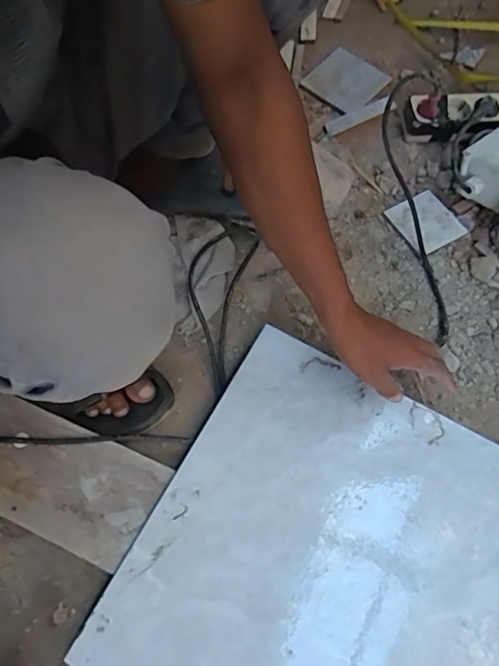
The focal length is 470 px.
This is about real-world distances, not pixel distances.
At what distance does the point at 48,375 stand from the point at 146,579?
1.083ft

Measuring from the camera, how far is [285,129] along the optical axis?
0.38 metres

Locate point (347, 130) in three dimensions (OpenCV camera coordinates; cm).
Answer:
(16.2, -33.4, 77.4)

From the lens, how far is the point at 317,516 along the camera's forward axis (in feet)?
1.63

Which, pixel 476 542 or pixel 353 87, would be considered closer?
pixel 476 542

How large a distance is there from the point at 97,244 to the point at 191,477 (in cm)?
35.3

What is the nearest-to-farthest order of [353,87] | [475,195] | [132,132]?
[132,132] → [475,195] → [353,87]

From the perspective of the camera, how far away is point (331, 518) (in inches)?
19.43

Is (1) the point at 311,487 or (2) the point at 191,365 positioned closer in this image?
(1) the point at 311,487

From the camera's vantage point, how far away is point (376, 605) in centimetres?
46.5

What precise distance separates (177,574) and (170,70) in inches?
18.83

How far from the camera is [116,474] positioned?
516mm

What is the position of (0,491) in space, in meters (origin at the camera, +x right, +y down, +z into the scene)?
(-0.271, 0.172, 0.511)

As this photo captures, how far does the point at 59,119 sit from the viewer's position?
431 millimetres

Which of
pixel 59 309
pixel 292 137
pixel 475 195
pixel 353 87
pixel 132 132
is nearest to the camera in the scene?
pixel 59 309

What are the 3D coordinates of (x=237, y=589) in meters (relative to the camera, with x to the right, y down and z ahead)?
(-0.012, 0.256, 0.467)

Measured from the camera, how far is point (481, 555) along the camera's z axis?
482 millimetres

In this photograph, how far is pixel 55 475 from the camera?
0.52m

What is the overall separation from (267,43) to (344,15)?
2.198ft

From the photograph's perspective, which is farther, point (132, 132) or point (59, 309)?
point (132, 132)

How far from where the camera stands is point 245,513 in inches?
19.55

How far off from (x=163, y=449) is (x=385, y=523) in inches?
10.19

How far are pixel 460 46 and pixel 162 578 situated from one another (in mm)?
958
